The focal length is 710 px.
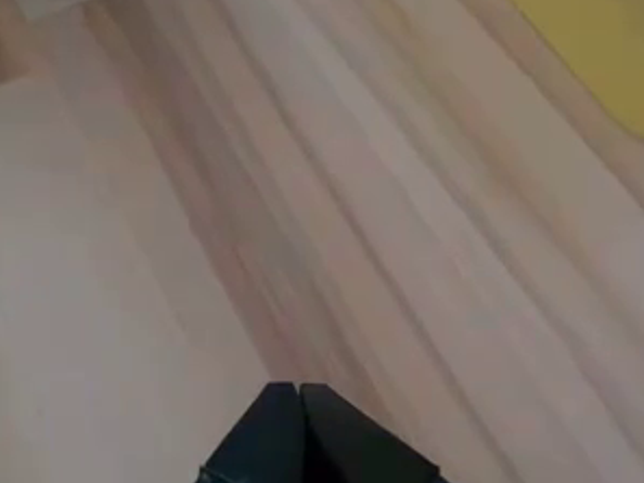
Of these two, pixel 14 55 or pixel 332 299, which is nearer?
pixel 332 299

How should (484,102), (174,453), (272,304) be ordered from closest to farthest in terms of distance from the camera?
(174,453)
(272,304)
(484,102)

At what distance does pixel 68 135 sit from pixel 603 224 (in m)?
0.192

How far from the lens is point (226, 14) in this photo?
0.934ft

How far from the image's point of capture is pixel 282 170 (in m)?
0.253

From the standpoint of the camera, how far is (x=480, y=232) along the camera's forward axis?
25.0cm

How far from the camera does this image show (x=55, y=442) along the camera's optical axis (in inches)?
7.84

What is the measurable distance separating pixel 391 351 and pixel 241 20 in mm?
146

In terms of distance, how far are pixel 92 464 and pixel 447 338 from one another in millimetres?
117

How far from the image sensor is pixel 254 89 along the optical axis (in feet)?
0.881

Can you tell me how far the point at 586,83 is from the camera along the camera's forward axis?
282 millimetres

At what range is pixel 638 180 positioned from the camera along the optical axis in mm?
267

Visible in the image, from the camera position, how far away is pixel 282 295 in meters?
0.230

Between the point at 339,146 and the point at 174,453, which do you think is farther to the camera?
the point at 339,146

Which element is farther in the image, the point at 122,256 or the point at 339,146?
the point at 339,146

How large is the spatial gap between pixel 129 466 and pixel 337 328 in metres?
0.078

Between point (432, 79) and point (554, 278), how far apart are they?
0.089 meters

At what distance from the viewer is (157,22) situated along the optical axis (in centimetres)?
27.9

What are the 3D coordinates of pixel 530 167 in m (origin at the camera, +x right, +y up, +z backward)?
(0.073, 0.026, -0.265)

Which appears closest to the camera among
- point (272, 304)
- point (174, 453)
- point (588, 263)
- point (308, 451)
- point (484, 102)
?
point (308, 451)

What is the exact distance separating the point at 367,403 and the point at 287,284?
46mm

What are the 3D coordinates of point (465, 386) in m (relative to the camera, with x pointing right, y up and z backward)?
(0.044, -0.045, -0.223)

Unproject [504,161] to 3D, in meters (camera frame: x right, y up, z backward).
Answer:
(0.064, 0.028, -0.265)
